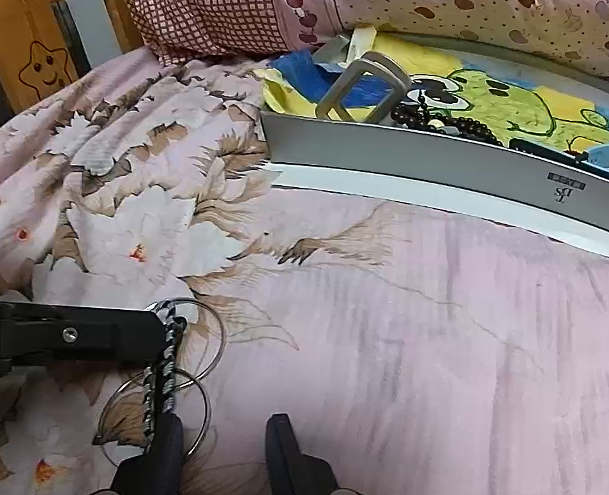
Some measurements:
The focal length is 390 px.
the point at <466, 248> z-depth ... 16.8 cm.
the point at <514, 350> distance from the point at <485, 392> ... 2.2 cm.
the point at <369, 127> / the point at <458, 366> distance ... 13.4 cm.
the point at <369, 127> vs the point at <244, 110> nearer ... The point at <369, 127>.
viewer distance to the point at <484, 395> ... 11.7 cm.
the point at <514, 350> range from camera ... 12.8 cm.
the point at <485, 392> distance from lens ... 11.8 cm.
estimated depth of the point at <458, 366> ... 12.5 cm.
